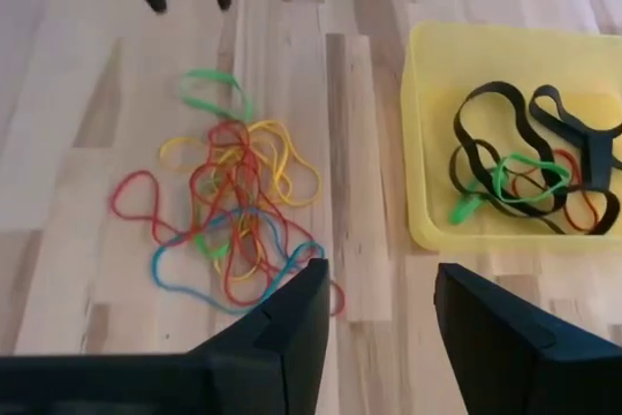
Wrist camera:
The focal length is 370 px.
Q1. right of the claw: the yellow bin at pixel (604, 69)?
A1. Yes.

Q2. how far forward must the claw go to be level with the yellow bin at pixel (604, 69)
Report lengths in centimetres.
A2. Approximately 28.8cm.

